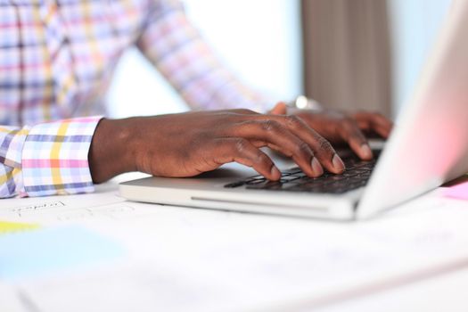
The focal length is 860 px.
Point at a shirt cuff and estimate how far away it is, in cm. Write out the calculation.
Pixel: (58, 158)
Edge pixels: (34, 195), (84, 118)
Size in the image = √((84 - 34)² + (195 - 118)²) = 92 px
Real size ≈ 9.0 cm
Distance from the camera = focal length · real size / size in the image = 860 · 9.0 / 92 = 84.1 cm
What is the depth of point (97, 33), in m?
1.215
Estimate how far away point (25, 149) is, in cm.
84.1
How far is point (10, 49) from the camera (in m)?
1.118
